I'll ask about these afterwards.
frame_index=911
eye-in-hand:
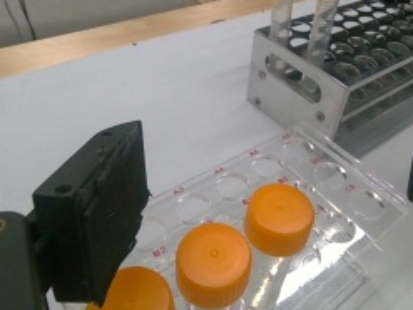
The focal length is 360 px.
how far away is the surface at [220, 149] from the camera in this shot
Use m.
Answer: 0.304 metres
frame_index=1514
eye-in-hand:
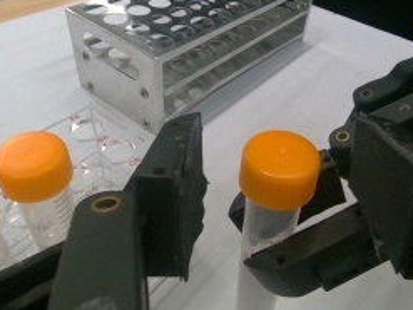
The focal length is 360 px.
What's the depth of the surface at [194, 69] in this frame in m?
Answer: 0.290 metres
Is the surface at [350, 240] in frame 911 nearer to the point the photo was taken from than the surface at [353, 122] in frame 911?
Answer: yep
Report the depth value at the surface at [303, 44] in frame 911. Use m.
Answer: 0.287 metres
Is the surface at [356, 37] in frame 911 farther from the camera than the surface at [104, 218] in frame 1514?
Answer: yep
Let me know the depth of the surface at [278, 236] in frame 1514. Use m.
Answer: 0.105 metres
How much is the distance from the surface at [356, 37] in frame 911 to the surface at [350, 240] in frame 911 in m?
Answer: 0.207 metres
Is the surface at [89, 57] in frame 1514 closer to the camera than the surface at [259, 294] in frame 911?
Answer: nope
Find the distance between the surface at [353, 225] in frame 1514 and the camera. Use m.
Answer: 0.101 metres
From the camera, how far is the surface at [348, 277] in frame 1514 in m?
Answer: 0.106 metres
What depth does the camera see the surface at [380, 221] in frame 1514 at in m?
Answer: 0.080 metres
